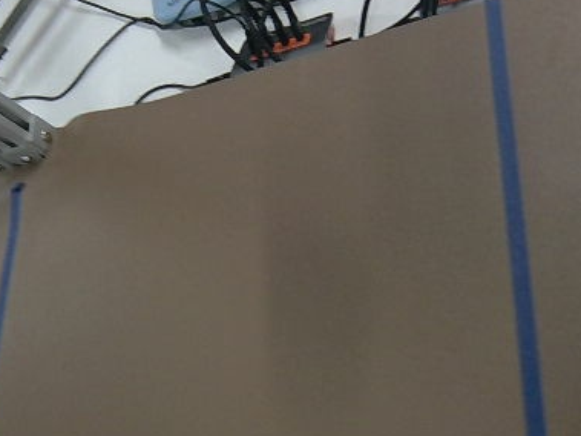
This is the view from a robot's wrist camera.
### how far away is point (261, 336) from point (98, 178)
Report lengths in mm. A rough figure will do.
210

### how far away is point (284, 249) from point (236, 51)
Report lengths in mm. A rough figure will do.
295

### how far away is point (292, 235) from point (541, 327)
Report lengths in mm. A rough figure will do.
169

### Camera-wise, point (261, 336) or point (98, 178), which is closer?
point (261, 336)

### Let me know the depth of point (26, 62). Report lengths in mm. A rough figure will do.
853

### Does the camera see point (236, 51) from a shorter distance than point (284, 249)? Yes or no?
no

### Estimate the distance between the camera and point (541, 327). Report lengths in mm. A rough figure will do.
385

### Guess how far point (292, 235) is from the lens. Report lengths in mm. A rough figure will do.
474

